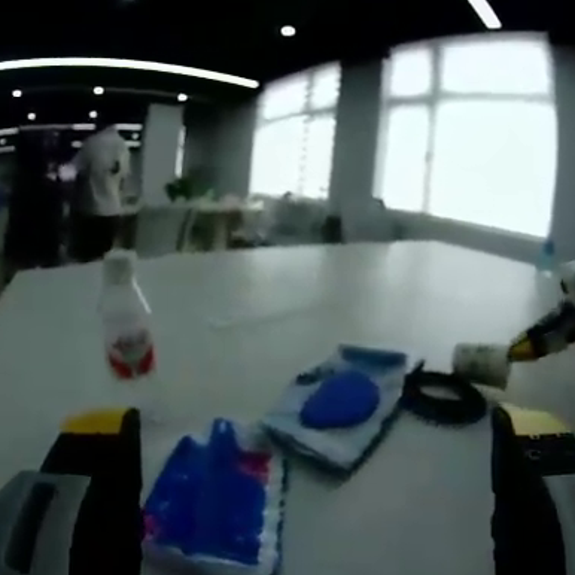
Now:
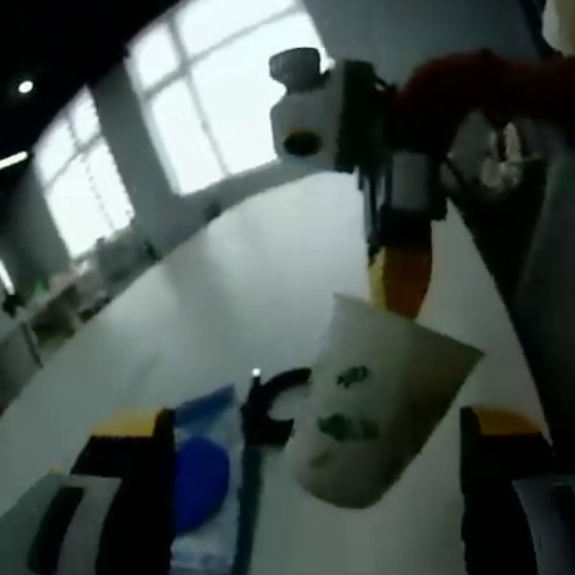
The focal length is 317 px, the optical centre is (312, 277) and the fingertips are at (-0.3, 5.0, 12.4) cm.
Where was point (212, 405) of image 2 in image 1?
[378, 360]
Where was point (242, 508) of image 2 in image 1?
[379, 431]
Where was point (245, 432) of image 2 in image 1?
[403, 389]
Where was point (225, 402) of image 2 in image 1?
[394, 364]
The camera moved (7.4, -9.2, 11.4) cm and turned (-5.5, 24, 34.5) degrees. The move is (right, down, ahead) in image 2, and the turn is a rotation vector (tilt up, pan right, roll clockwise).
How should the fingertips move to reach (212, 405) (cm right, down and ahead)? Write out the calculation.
Same point in image 1: (378, 360)
Lens distortion: too large to triangulate
Estimated depth: about 31.7 cm
Right of the camera: about -11.1 cm
Down from the camera: about 14.2 cm
From the fingertips = (right, down, depth) - fingertips = (-11.1, 14.2, 31.7) - (-0.3, 5.0, 12.4) = (-10.8, 9.2, 19.3) cm
Between the fingers? no
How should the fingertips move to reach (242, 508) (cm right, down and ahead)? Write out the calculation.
Same point in image 1: (379, 431)
Lens distortion: too large to triangulate
Estimated depth: about 20.5 cm
Right of the camera: about -5.8 cm
Down from the camera: about 19.1 cm
From the fingertips = (right, down, depth) - fingertips = (-5.8, 19.1, 20.5) - (-0.3, 5.0, 12.4) = (-5.5, 14.1, 8.1) cm
Between the fingers? no
